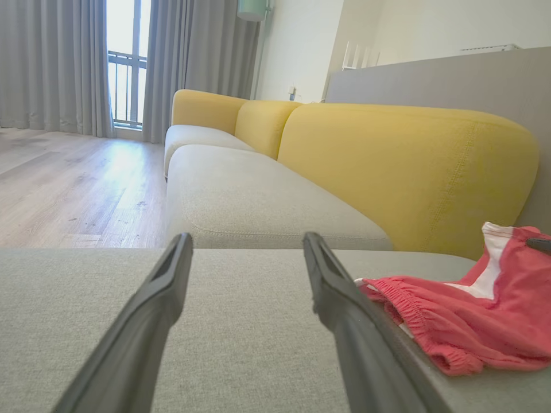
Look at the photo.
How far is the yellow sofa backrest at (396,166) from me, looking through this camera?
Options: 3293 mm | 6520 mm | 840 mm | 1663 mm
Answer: 840 mm
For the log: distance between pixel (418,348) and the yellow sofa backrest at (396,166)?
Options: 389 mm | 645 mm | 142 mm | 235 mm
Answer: 645 mm
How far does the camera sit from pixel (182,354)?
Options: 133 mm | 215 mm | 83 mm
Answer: 215 mm
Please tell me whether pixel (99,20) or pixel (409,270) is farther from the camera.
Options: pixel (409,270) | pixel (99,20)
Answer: pixel (99,20)
